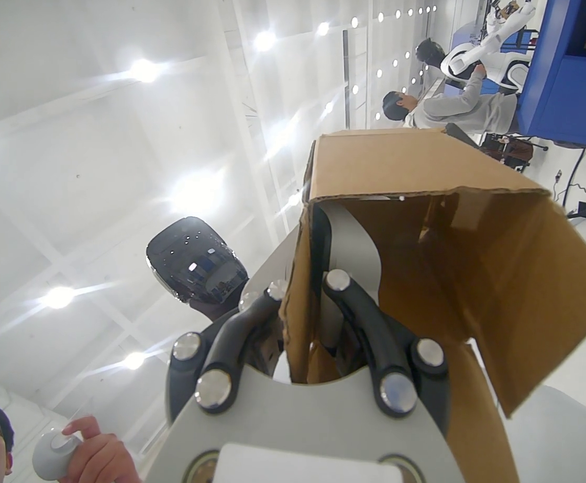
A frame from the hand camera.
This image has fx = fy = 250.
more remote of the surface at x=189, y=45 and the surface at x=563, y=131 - the surface at x=189, y=45
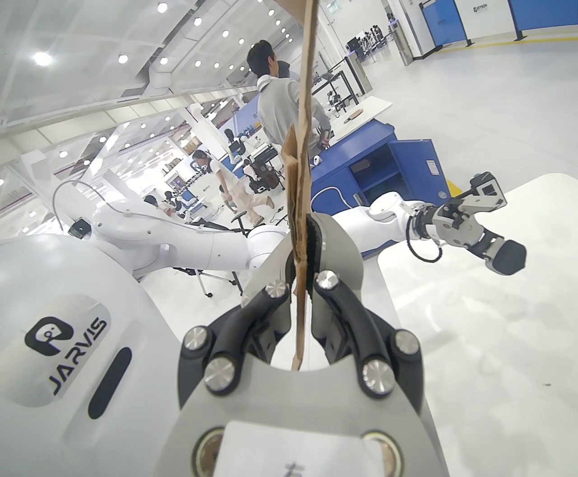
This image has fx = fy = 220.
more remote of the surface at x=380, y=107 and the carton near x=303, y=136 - the surface at x=380, y=107
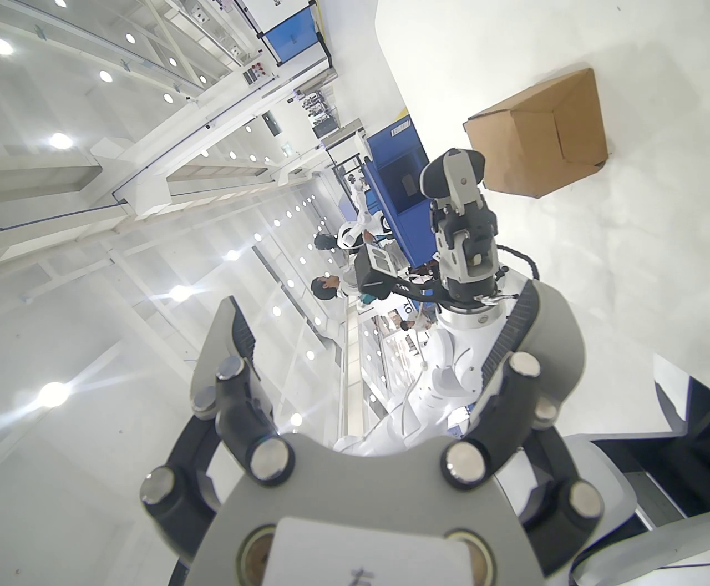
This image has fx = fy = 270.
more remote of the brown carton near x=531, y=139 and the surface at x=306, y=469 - the brown carton near x=531, y=139
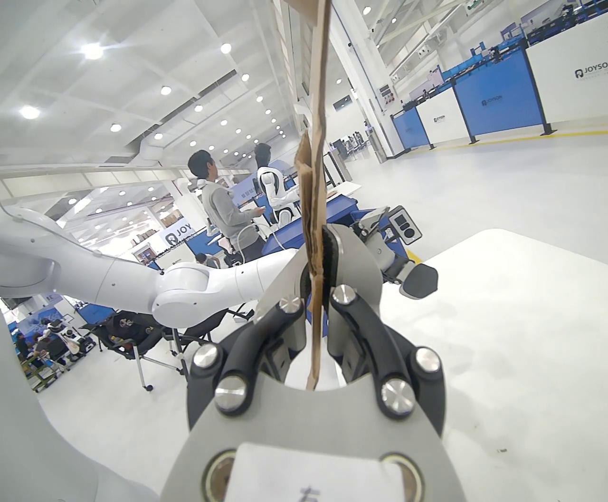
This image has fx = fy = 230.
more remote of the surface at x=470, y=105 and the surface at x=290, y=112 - the surface at x=290, y=112
